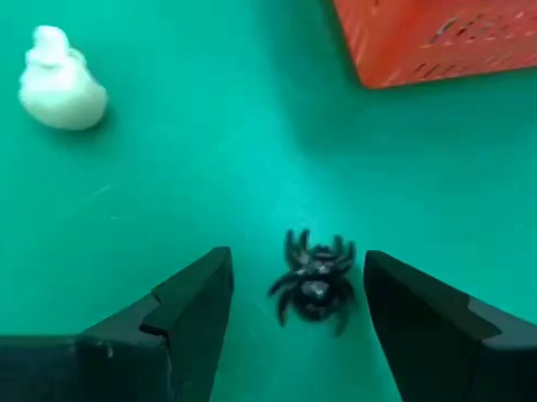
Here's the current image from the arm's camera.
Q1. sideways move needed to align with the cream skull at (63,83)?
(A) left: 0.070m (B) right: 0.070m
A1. A

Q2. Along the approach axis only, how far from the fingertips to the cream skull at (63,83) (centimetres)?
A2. 1.6cm

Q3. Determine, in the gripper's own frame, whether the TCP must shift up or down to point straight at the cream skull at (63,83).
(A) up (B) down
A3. A

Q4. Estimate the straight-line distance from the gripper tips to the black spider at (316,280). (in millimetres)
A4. 10mm

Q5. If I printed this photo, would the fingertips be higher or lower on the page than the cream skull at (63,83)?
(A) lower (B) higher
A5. A

